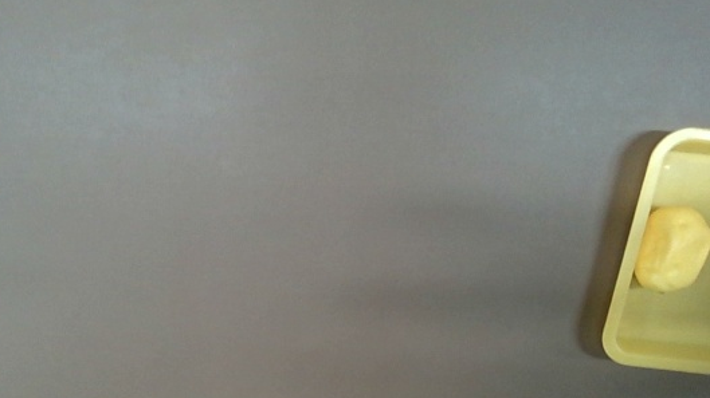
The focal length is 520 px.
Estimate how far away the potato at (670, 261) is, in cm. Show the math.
Real span ≈ 9.5 cm
Edges: (662, 292), (686, 206)
Span in pixels = sqrt((686 - 662)^2 + (292 - 206)^2) = 89 px
Distance from the camera = focal length * real span / span in pixels = 520 * 9.5 / 89 = 55.5 cm
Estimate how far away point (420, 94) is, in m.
0.554
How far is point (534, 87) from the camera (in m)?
0.545
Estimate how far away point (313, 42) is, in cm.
55.0
